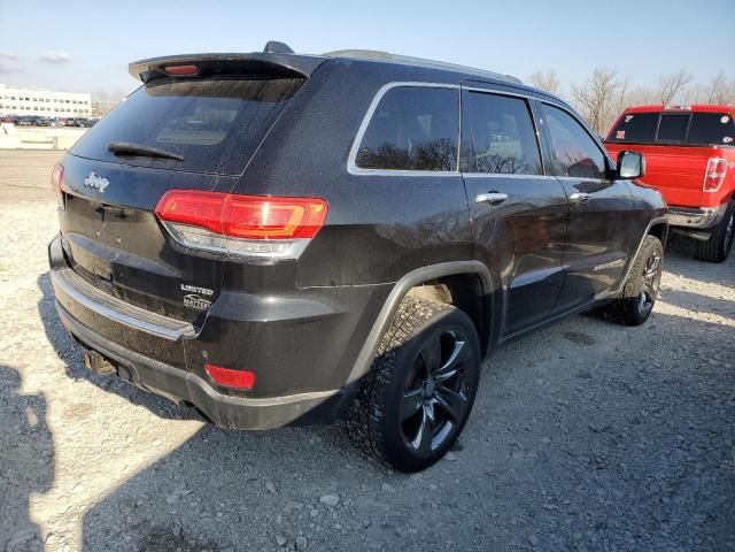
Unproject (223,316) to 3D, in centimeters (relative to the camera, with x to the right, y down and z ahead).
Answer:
(-52, 15, 203)

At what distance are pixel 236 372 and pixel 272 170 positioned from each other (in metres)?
0.76

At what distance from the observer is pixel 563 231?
3527mm

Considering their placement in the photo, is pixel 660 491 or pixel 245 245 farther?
pixel 660 491

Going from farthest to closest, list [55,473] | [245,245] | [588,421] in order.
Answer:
1. [588,421]
2. [55,473]
3. [245,245]

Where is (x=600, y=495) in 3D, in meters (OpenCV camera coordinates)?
(1.10, 1.03, 2.65)

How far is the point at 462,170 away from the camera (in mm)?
2758

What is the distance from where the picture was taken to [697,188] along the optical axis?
670cm

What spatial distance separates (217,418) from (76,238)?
1206mm

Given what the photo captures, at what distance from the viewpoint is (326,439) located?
299 centimetres

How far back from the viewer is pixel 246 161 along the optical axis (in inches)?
82.0

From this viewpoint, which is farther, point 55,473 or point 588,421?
point 588,421

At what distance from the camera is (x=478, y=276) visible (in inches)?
112

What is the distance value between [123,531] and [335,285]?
131 centimetres

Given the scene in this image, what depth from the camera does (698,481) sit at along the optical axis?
2.79 meters

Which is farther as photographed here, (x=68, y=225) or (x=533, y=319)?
(x=533, y=319)

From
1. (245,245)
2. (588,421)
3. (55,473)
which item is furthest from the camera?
(588,421)

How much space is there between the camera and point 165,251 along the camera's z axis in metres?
2.17

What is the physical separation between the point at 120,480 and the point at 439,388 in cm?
155

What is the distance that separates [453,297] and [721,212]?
562 cm

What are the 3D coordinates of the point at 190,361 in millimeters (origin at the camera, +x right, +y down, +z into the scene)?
(-684, 330, 2168)

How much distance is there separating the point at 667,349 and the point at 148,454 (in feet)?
12.8

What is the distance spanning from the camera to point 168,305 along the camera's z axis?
7.34 feet
